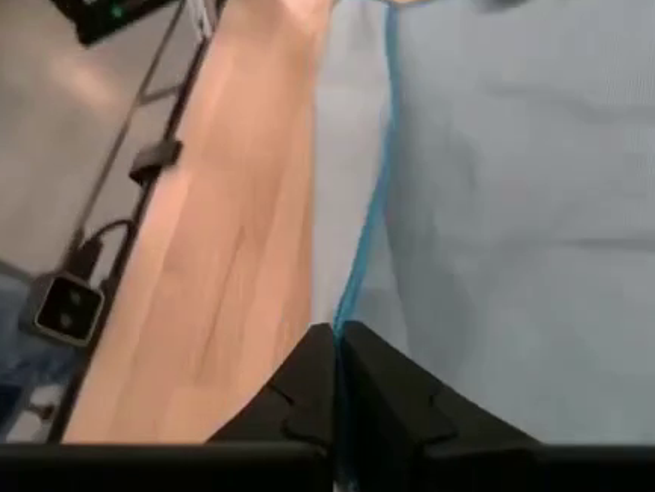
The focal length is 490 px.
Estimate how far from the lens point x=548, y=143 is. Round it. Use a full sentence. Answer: The z-distance from the camera to point x=548, y=143 is 10 inches.
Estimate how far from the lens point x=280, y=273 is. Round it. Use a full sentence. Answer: The z-distance from the camera to point x=280, y=273 is 12 inches.
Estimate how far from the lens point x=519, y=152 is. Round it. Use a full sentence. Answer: The z-distance from the camera to point x=519, y=152 is 10 inches.
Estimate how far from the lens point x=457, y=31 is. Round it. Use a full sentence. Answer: The z-distance from the camera to point x=457, y=31 is 13 inches.
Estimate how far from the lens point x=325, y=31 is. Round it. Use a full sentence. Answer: The z-distance from the camera to point x=325, y=31 is 16 inches.
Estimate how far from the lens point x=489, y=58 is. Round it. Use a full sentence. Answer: The z-distance from the camera to point x=489, y=58 is 12 inches.
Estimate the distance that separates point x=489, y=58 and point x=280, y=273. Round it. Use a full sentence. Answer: Point x=280, y=273 lies at a distance from point x=489, y=58 of about 7 inches.
